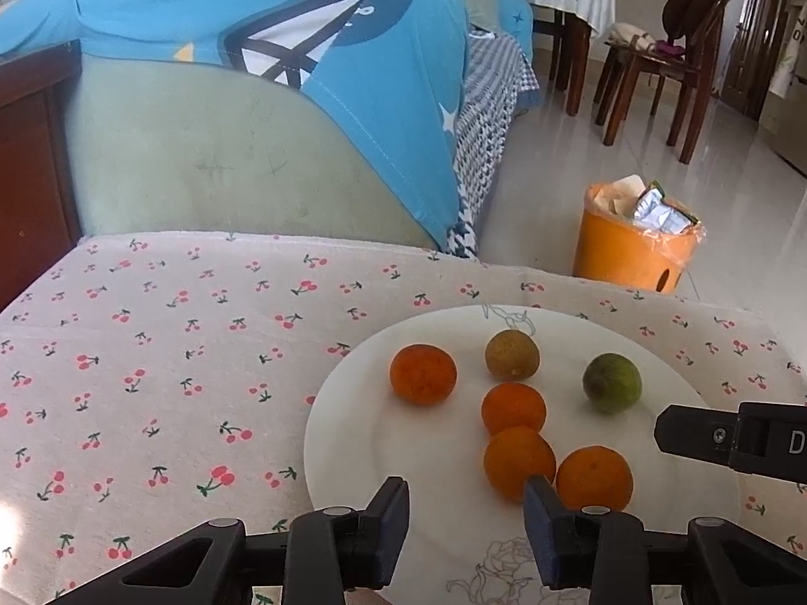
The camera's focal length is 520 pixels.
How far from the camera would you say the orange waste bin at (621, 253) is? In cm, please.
73.4 cm

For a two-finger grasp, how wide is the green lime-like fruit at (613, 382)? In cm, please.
3.0 cm

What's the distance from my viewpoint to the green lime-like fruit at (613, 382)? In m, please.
0.257 m

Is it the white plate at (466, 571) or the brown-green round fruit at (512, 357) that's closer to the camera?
the white plate

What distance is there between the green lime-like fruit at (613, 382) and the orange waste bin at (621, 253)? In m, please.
0.528 m

